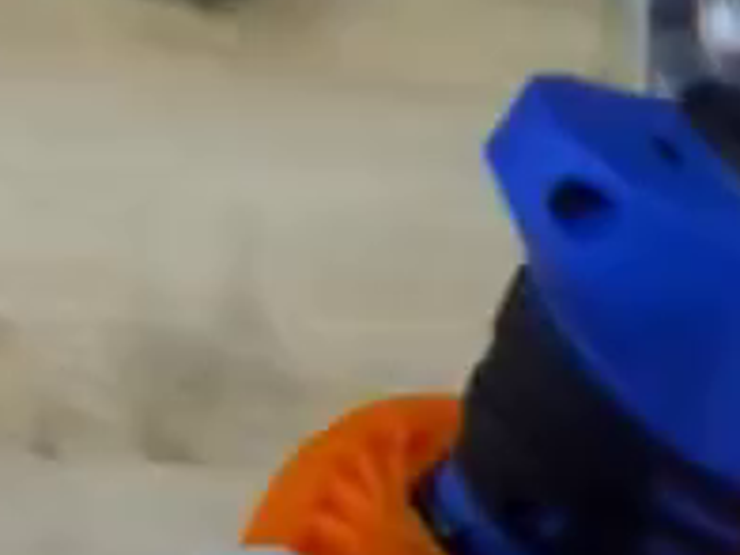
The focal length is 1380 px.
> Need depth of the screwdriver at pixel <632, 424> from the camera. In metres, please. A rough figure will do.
0.16 metres
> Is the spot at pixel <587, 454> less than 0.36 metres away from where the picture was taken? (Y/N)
Y
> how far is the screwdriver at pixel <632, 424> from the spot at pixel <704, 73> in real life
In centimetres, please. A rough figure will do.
30 centimetres
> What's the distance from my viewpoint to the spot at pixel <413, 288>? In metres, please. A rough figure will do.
0.46 metres
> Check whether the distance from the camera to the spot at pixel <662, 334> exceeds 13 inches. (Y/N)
N
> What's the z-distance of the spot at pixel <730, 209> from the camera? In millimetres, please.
156 millimetres
